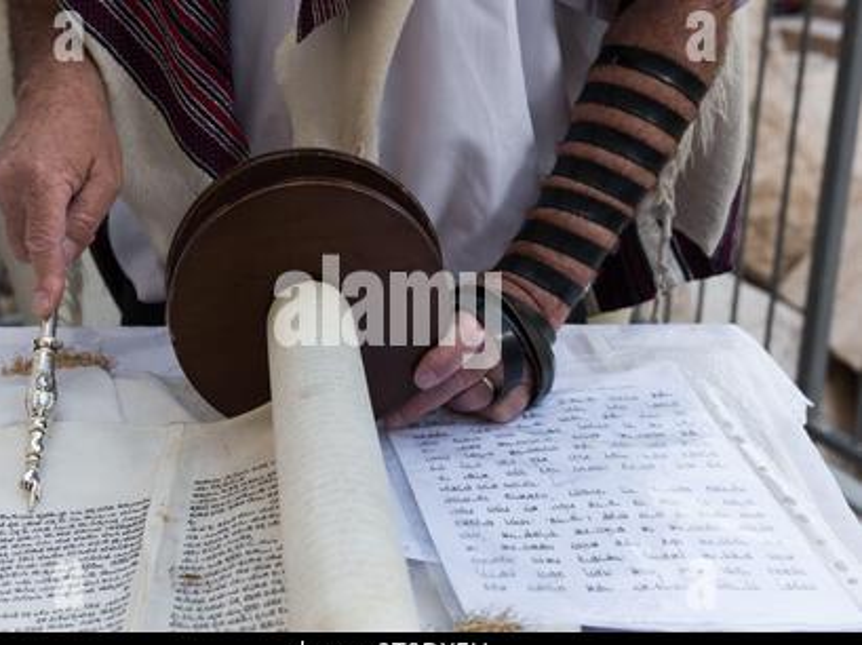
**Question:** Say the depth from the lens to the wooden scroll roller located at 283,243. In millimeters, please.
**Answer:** 1301

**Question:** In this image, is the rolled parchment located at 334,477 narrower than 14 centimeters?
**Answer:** yes

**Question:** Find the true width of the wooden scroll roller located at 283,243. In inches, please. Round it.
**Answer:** 8

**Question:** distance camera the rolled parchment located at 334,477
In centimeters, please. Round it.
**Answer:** 114

